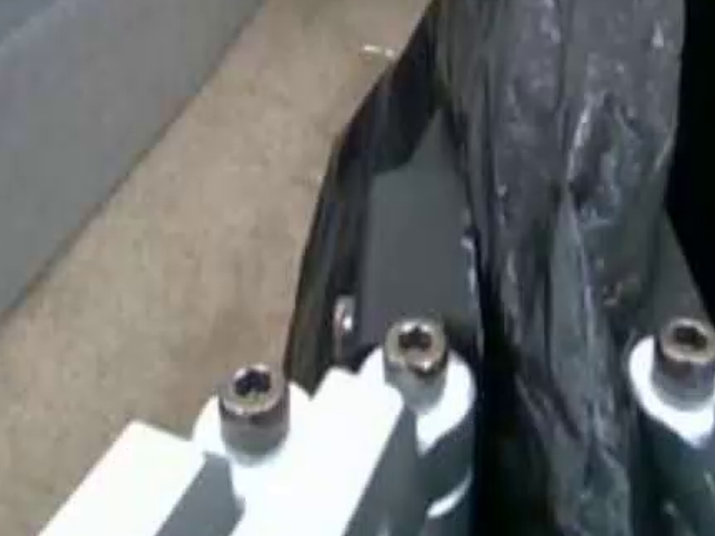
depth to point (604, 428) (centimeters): 9
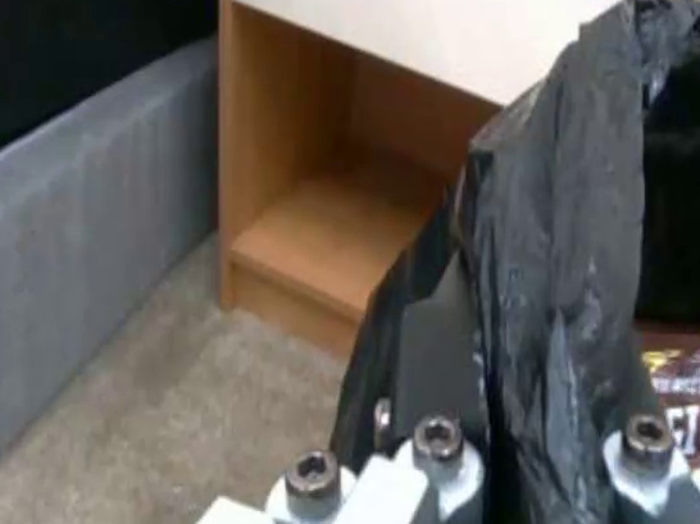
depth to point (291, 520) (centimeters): 9
